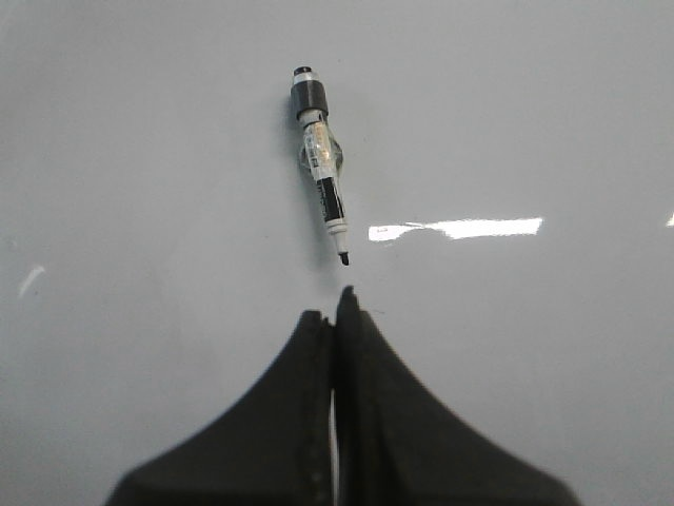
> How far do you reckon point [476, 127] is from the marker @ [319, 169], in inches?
About 4.7in
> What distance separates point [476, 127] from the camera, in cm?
About 37.0cm
